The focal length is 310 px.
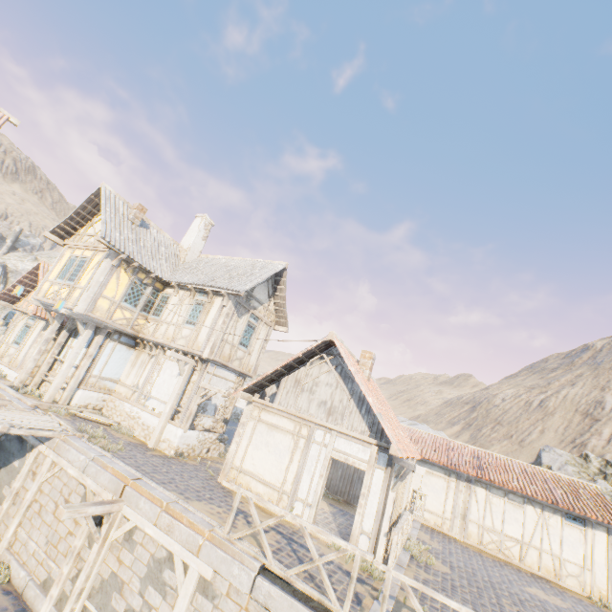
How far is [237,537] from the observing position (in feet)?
23.7

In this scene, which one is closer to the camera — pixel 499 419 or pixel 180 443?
pixel 180 443

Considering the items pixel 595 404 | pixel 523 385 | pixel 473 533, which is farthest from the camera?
pixel 523 385

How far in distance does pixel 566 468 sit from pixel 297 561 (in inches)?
1007

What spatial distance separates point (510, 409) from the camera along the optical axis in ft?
189

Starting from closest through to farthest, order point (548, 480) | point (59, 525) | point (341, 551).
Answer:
point (341, 551), point (59, 525), point (548, 480)

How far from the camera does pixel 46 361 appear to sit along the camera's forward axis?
579 inches

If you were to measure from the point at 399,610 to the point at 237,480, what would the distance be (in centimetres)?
606

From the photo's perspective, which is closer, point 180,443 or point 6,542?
point 6,542

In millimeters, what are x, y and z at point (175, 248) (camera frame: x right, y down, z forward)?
(-7778, -3447, 18234)

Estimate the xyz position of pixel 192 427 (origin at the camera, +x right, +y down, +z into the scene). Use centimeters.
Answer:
(-490, 527, 1322)

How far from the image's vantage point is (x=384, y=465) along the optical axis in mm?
9281

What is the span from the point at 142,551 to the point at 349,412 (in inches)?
256

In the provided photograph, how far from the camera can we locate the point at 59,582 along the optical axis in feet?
25.0

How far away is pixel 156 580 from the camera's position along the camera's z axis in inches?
271

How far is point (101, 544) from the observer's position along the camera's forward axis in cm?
751

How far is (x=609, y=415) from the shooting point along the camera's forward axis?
44.8 metres

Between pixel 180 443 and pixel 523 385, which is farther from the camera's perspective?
pixel 523 385

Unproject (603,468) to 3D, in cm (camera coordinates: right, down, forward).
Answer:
(2175, 1184, 2234)

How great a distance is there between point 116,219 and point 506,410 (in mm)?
68146

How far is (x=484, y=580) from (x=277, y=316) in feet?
44.6

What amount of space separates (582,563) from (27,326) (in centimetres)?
2951

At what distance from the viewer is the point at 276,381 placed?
38.2ft
